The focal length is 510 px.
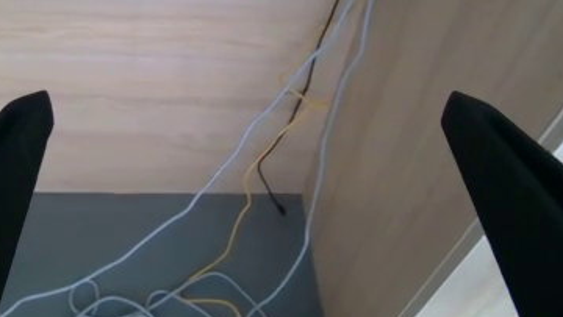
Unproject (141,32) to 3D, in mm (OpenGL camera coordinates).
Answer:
(-248, 224, -912)

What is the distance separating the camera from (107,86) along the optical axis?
0.99 metres

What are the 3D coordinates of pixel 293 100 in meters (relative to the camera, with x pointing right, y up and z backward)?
(0.024, 0.116, -1.085)

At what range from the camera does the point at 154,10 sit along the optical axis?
88.2 cm

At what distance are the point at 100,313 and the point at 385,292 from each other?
0.58 meters

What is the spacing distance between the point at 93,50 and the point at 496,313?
0.77 metres

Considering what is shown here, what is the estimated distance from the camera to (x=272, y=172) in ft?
4.10

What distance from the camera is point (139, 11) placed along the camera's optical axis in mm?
880

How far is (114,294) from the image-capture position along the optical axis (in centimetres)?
109.7

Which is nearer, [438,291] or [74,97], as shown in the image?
[438,291]

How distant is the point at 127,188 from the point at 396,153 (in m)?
0.68

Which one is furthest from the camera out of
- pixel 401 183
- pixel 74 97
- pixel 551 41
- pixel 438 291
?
pixel 74 97

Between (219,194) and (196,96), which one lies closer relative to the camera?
(196,96)

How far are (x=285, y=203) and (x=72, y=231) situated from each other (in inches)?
19.70

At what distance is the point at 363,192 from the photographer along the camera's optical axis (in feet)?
3.08

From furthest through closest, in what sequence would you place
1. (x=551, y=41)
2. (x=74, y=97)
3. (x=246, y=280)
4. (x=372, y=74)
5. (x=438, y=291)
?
(x=246, y=280), (x=74, y=97), (x=372, y=74), (x=438, y=291), (x=551, y=41)

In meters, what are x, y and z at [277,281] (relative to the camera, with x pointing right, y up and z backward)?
(-0.010, -0.271, -1.175)

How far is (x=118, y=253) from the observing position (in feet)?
3.76

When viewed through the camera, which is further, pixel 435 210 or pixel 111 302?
pixel 111 302

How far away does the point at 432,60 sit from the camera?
71.7 cm

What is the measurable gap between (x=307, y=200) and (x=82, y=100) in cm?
56.2

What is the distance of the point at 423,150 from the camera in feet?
2.43

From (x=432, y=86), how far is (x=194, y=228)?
0.69 metres
